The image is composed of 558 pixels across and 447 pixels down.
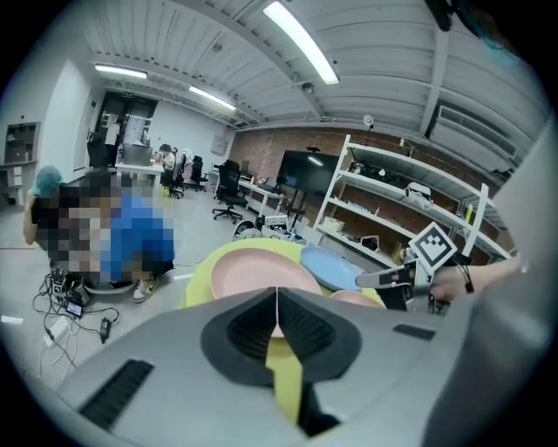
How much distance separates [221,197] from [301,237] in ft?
5.85

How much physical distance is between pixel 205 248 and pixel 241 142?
4.31 m

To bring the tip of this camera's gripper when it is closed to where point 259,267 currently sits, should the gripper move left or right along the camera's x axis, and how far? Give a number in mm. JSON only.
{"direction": "left", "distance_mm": 56}

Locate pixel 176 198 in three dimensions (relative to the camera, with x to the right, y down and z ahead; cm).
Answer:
(-236.6, -58.3, 264.9)

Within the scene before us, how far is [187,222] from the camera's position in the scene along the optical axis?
190.3 cm

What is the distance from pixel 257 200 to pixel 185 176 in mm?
1923

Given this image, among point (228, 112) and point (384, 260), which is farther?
point (228, 112)

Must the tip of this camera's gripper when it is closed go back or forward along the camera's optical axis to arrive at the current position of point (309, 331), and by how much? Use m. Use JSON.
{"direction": "back", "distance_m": 0.037}

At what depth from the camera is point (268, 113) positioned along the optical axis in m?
3.12

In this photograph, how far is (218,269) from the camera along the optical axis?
0.27m

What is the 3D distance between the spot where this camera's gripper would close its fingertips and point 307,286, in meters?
0.25

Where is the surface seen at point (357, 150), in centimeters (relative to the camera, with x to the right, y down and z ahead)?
(116.9, -104.7, 157.8)

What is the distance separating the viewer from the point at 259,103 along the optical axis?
106.25 inches

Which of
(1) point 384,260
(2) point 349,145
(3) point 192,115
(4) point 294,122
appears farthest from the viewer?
(3) point 192,115

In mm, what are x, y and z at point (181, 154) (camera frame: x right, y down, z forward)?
(-2085, -1504, 2334)

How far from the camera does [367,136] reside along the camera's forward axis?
1854 millimetres

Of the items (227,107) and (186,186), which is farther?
(186,186)

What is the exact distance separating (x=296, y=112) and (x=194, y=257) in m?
3.69

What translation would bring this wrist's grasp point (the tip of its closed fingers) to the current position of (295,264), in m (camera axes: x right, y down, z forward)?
(0.047, 0.068, 0.267)

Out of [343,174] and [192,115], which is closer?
[343,174]

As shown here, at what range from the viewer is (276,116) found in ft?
10.50

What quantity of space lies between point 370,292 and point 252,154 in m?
4.37

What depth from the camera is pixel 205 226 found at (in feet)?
6.46

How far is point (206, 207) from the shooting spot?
2.79 m

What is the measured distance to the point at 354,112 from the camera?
1888mm

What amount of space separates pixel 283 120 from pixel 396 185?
3227mm

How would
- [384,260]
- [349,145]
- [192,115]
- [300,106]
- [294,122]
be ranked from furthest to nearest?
[192,115] > [294,122] > [300,106] > [349,145] > [384,260]
